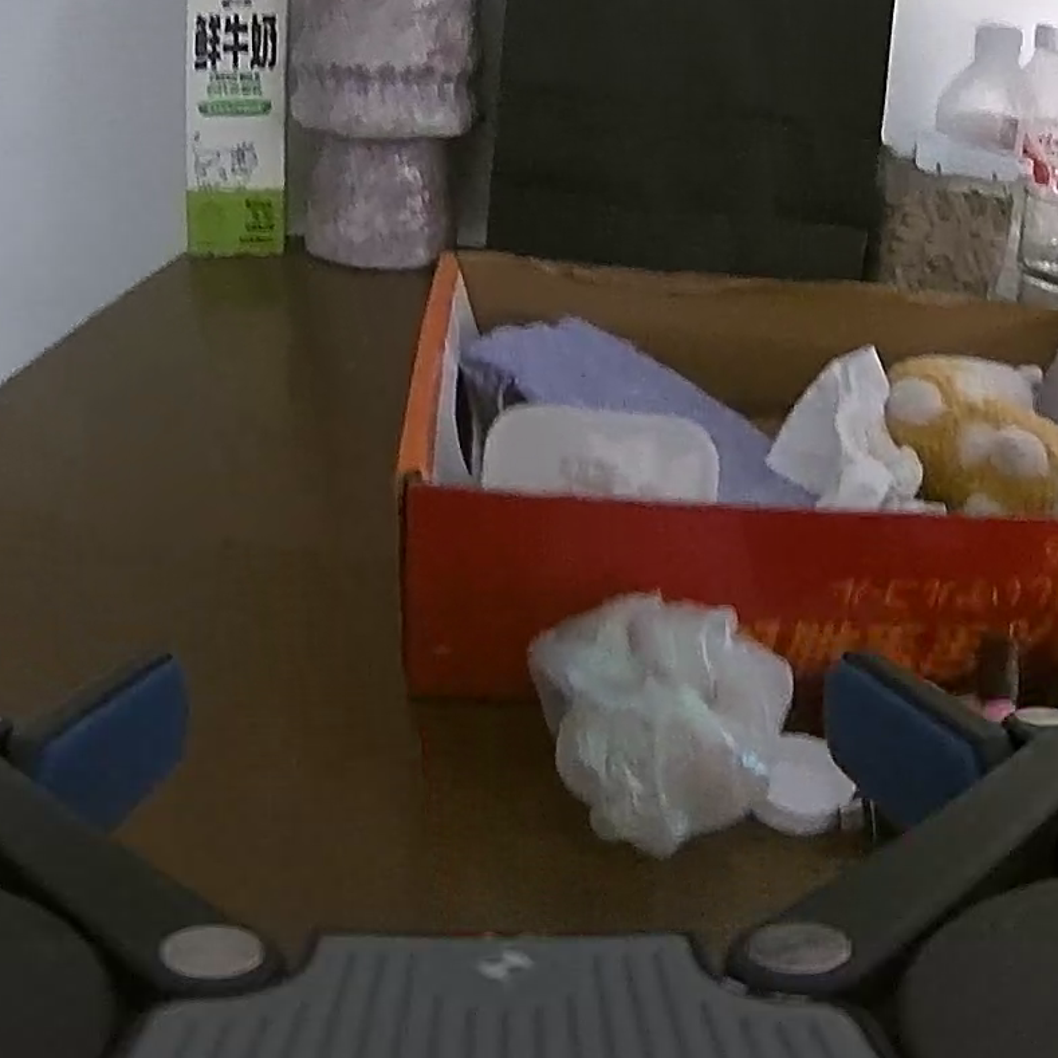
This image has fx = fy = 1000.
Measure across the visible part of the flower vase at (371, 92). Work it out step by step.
Actual size ≈ 12.3 cm
Endpoints: (291, 88), (472, 97)
Apparent size = sqrt((472 - 291)^2 + (97 - 88)^2) = 181 px
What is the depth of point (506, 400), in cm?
38.4
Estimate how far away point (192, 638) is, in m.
0.301
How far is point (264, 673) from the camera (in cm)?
29.0
